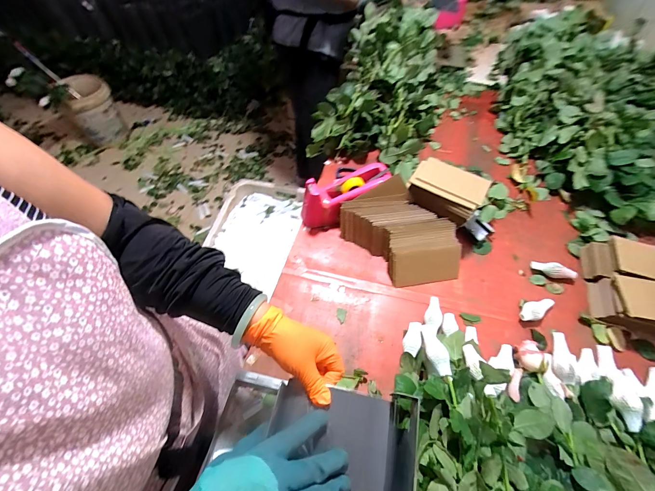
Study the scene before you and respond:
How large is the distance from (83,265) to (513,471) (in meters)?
0.56

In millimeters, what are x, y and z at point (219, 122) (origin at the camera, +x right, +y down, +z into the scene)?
(-759, -861, 2021)

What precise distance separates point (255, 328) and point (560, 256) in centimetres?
66.5

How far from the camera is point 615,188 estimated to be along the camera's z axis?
2.198ft

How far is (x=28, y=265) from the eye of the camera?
0.18 metres

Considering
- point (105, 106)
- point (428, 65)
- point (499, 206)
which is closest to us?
point (499, 206)

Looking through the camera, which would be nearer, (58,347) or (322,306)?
(58,347)

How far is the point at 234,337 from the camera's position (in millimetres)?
348

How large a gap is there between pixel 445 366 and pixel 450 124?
755 millimetres

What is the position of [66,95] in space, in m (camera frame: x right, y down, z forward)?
(-1.462, -0.839, 1.614)

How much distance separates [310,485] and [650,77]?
4.224 feet

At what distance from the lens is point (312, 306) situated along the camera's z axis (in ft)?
1.86

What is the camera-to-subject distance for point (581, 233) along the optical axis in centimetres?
65.5

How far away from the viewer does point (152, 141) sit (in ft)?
6.22

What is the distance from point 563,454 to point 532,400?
0.07 meters

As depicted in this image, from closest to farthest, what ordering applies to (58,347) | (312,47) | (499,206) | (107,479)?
1. (58,347)
2. (107,479)
3. (499,206)
4. (312,47)

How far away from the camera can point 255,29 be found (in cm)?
184.9

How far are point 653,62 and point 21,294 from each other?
1473 mm

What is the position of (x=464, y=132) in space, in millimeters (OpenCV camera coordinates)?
(416, -342, 877)

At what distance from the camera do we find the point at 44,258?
18.9 cm

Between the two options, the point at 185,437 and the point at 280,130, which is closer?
the point at 185,437

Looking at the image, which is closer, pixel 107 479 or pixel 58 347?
pixel 58 347

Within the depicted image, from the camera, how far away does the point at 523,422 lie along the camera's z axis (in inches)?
16.93
